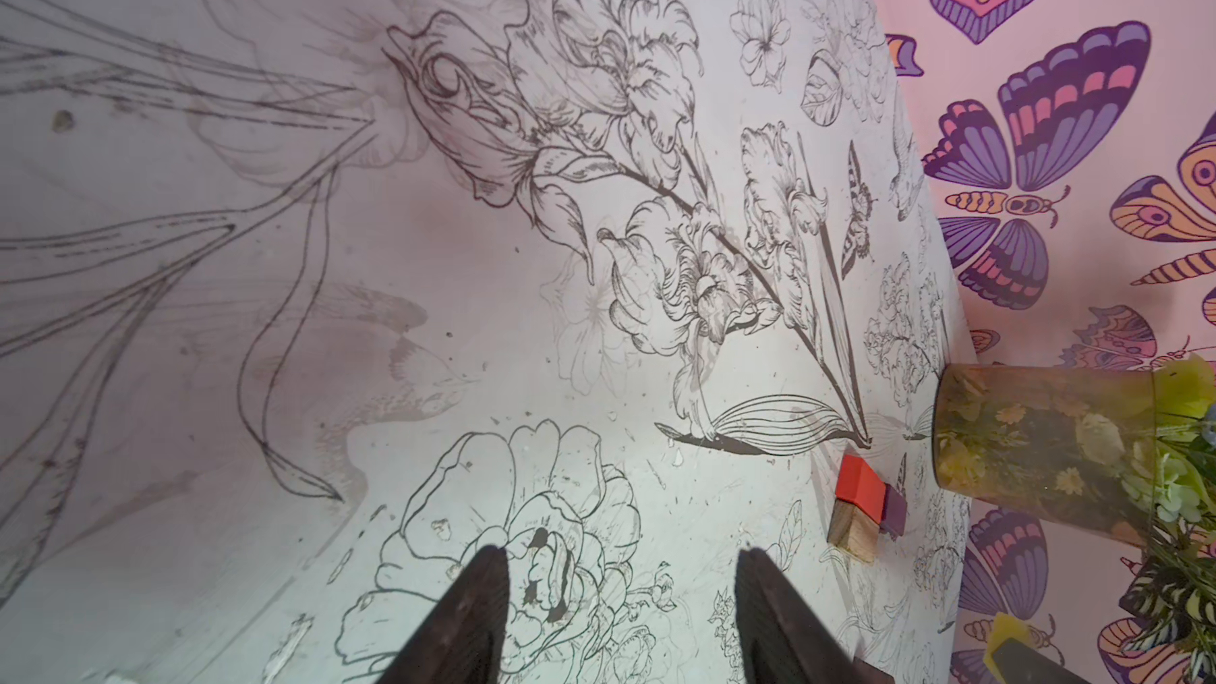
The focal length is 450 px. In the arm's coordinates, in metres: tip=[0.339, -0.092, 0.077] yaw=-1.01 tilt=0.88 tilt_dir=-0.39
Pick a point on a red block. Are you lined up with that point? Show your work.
Red block: at (860, 488)
Where the gripper would land if lowered straight down: (476, 488)
Error right in the picture ≈ 0.287 m
Error up in the picture ≈ -0.067 m
Picture right, in the arm's axes = (cos(yaw), sin(yaw)) = (cos(-1.01), sin(-1.01)) = (0.532, -0.847)
Picture up, in the arm's axes = (-sin(yaw), cos(yaw)) = (0.847, 0.532)
Move = error right · picture right + error up · picture up = 0.287 · (0.532, -0.847) + (-0.067) · (0.847, 0.532) = (0.096, -0.279) m
New position = tip + move = (0.339, -0.092) + (0.096, -0.279) = (0.435, -0.371) m
Distance to move = √(0.096² + (-0.279)²) = 0.295 m
Lined up (within 0.02 m)? 0.295 ≥ 0.02, so no
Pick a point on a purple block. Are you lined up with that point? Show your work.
Purple block: at (897, 508)
Where the gripper would land if lowered straight down: (476, 488)
Error right in the picture ≈ 0.374 m
Error up in the picture ≈ -0.105 m
Picture right, in the arm's axes = (cos(yaw), sin(yaw)) = (cos(-1.01), sin(-1.01)) = (0.532, -0.847)
Picture up, in the arm's axes = (-sin(yaw), cos(yaw)) = (0.847, 0.532)
Move = error right · picture right + error up · picture up = 0.374 · (0.532, -0.847) + (-0.105) · (0.847, 0.532) = (0.110, -0.373) m
New position = tip + move = (0.339, -0.092) + (0.110, -0.373) = (0.449, -0.465) m
Distance to move = √(0.110² + (-0.373)²) = 0.389 m
Lined up (within 0.02 m)? 0.389 ≥ 0.02, so no
